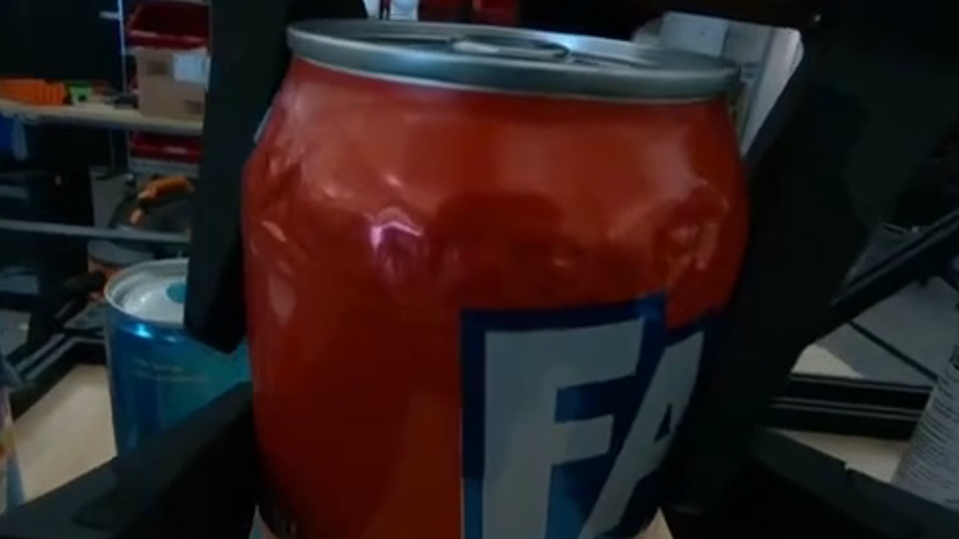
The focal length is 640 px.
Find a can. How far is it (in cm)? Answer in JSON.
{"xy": [495, 234], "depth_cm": 5.8}
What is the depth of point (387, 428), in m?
0.068
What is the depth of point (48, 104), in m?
2.680
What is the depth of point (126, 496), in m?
0.064
